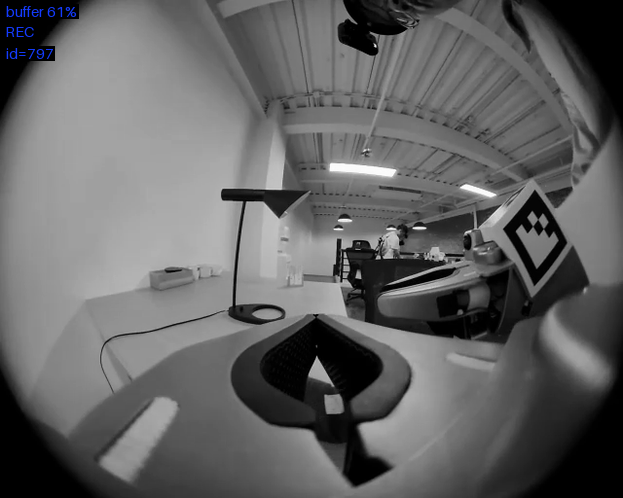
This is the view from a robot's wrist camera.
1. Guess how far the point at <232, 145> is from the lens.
Estimated at 45.3 inches.
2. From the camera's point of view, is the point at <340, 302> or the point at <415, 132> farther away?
The farther one is the point at <415, 132>.
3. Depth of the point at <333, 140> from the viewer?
Maybe 94.7 inches.
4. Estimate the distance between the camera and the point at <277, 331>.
About 3.2 inches from the camera.
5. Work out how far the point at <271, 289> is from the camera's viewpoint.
Somewhere near 32.9 inches.
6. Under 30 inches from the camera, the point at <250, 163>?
no
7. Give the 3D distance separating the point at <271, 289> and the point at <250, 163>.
About 55.7 inches.
